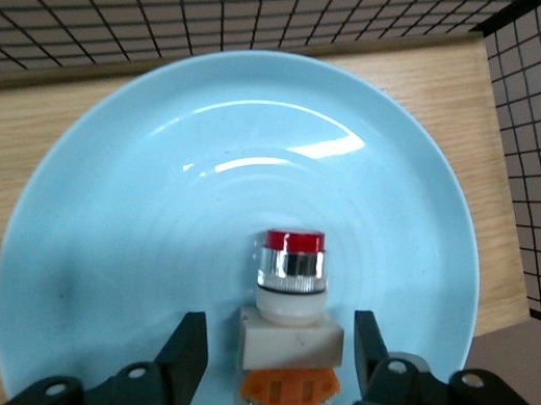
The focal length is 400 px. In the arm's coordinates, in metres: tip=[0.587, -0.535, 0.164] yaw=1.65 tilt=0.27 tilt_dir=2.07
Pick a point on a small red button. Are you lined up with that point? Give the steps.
Small red button: pixel (292, 241)
Spot straight below the gripper: (280, 331)
Gap right in the picture ≈ 0.008 m
Gap up in the picture ≈ 0.035 m
Picture right, in the arm's axes = (cos(yaw), sin(yaw)) = (cos(1.65), sin(1.65)) = (-0.079, 0.997)
Picture up, in the arm's axes = (-sin(yaw), cos(yaw)) = (-0.997, -0.079)
Move = gap right · picture right + gap up · picture up = 0.008 · (-0.079, 0.997) + 0.035 · (-0.997, -0.079) = (-0.036, 0.005) m
Goal = tip + move = (0.587, -0.535) + (-0.036, 0.005) = (0.551, -0.530) m
Length of the move = √((-0.036)² + 0.005²) = 0.036 m
Lined up (within 0.02 m)? 0.036 ≥ 0.02, so no
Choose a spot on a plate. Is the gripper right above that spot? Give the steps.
Plate: pixel (142, 218)
Spot straight below the gripper: (280, 331)
Gap right in the picture ≈ -0.058 m
Gap up in the picture ≈ 0.046 m
Picture right, in the arm's axes = (cos(yaw), sin(yaw)) = (cos(1.65), sin(1.65)) = (-0.079, 0.997)
Picture up, in the arm's axes = (-sin(yaw), cos(yaw)) = (-0.997, -0.079)
Move = gap right · picture right + gap up · picture up = -0.058 · (-0.079, 0.997) + 0.046 · (-0.997, -0.079) = (-0.041, -0.061) m
Goal = tip + move = (0.587, -0.535) + (-0.041, -0.061) = (0.546, -0.596) m
Length of the move = √((-0.041)² + (-0.061)²) = 0.073 m
Lined up (within 0.02 m)? 0.073 ≥ 0.02, so no
